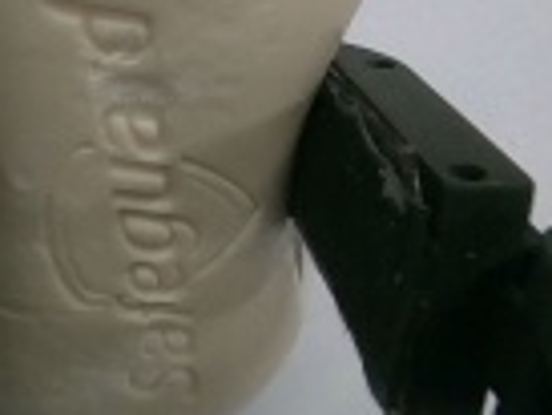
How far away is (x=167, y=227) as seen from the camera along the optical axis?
97mm

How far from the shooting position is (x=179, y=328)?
10.3cm

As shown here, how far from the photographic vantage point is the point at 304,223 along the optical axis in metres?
0.110

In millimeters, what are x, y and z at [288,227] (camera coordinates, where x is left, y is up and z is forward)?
(-1, -2, 114)

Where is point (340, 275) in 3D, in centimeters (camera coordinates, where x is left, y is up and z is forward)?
(-0.6, -0.7, 10.1)

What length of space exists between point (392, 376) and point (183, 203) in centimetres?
2.7

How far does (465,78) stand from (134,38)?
0.144 m

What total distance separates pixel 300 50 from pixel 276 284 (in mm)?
32

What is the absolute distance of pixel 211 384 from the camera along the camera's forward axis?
0.108 m

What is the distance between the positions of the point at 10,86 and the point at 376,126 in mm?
38

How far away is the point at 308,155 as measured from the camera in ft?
0.351

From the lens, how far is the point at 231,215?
0.100 metres

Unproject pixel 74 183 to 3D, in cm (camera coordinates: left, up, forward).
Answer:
(2.2, 0.2, 9.2)

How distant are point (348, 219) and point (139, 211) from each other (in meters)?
0.022

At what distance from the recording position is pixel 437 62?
0.216 meters

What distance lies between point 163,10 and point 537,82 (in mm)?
155

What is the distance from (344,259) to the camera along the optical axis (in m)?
0.100

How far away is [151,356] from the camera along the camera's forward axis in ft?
0.340
